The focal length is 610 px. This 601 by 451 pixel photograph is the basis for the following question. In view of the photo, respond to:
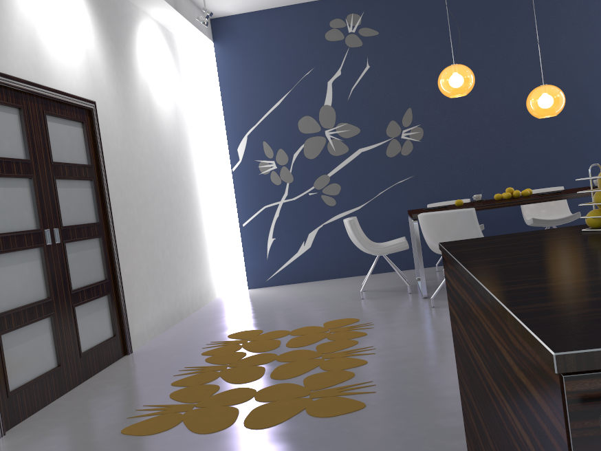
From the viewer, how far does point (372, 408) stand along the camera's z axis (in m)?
2.95

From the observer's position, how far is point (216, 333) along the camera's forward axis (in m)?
5.32

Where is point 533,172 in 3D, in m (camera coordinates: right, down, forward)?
(2.85, -0.64, 7.35)

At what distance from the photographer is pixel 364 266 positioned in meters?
7.70

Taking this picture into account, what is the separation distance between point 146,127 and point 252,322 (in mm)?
2161

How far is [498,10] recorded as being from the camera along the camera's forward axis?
24.0ft

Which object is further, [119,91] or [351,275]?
[351,275]

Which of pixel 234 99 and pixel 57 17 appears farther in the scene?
pixel 234 99

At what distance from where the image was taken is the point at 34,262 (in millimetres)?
3918

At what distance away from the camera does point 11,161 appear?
378 cm

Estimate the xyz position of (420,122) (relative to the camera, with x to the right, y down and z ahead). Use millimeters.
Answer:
(1488, -1274, 7503)

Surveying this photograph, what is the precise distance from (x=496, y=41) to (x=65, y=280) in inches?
224

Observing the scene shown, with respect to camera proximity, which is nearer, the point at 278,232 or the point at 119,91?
the point at 119,91

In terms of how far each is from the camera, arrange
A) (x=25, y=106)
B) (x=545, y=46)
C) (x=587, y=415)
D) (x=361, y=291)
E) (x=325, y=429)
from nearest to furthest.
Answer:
(x=587, y=415), (x=325, y=429), (x=25, y=106), (x=361, y=291), (x=545, y=46)

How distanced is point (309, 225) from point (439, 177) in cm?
173

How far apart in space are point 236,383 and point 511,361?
3014mm

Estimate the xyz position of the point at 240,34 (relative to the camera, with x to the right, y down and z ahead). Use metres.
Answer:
(-0.76, -2.43, 7.75)

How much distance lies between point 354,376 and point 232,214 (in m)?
4.96

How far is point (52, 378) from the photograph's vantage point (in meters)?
3.92

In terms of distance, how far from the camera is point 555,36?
723 cm

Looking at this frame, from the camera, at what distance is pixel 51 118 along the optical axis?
435cm

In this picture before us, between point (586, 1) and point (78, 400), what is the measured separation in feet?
22.8

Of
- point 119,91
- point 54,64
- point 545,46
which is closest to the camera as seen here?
point 54,64
